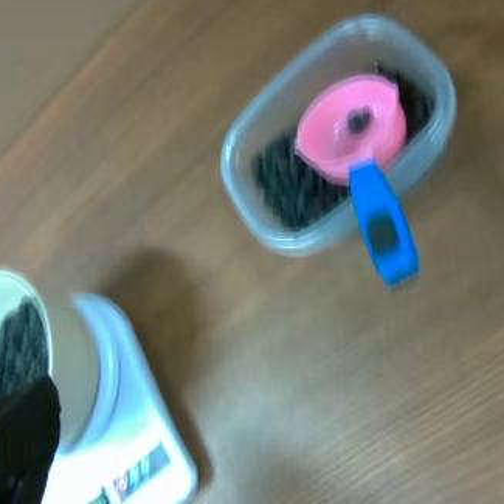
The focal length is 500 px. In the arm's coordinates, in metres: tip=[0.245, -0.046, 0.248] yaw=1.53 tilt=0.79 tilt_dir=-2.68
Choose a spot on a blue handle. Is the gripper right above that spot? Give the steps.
Blue handle: pixel (382, 222)
Where the gripper would land: (482, 368)
Offset right in the picture ≈ -0.035 m
Offset up in the picture ≈ 0.080 m
Picture right, in the arm's axes = (cos(yaw), sin(yaw)) = (cos(1.53), sin(1.53)) = (0.041, 0.999)
Picture up, in the arm's axes = (-sin(yaw), cos(yaw)) = (-0.999, 0.041)
Move = offset right · picture right + offset up · picture up = -0.035 · (0.041, 0.999) + 0.080 · (-0.999, 0.041) = (-0.081, -0.032) m
Goal = tip + move = (0.245, -0.046) + (-0.081, -0.032) = (0.164, -0.078) m
Distance to move = √((-0.081)² + (-0.032)²) = 0.087 m
Lined up (within 0.02 m)? 0.087 ≥ 0.02, so no
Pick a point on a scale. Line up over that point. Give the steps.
Scale: pixel (134, 467)
Where the gripper would land: (482, 368)
Offset right in the picture ≈ -0.273 m
Offset up in the picture ≈ -0.083 m
Picture right, in the arm's axes = (cos(yaw), sin(yaw)) = (cos(1.53), sin(1.53)) = (0.041, 0.999)
Picture up, in the arm's axes = (-sin(yaw), cos(yaw)) = (-0.999, 0.041)
Move = offset right · picture right + offset up · picture up = -0.273 · (0.041, 0.999) + (-0.083) · (-0.999, 0.041) = (0.072, -0.276) m
Goal = tip + move = (0.245, -0.046) + (0.072, -0.276) = (0.317, -0.322) m
Distance to move = √(0.072² + (-0.276)²) = 0.285 m
Lined up before moving (within 0.02 m)? 0.285 ≥ 0.02, so no
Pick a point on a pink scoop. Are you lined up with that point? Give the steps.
Pink scoop: pixel (351, 126)
Where the gripper would land: (482, 368)
Offset right in the picture ≈ -0.072 m
Offset up in the picture ≈ 0.166 m
Picture right, in the arm's axes = (cos(yaw), sin(yaw)) = (cos(1.53), sin(1.53)) = (0.041, 0.999)
Picture up, in the arm's axes = (-sin(yaw), cos(yaw)) = (-0.999, 0.041)
Move = offset right · picture right + offset up · picture up = -0.072 · (0.041, 0.999) + 0.166 · (-0.999, 0.041) = (-0.169, -0.065) m
Goal = tip + move = (0.245, -0.046) + (-0.169, -0.065) = (0.076, -0.111) m
Distance to move = √((-0.169)² + (-0.065)²) = 0.181 m
Lined up (within 0.02 m)? 0.181 ≥ 0.02, so no
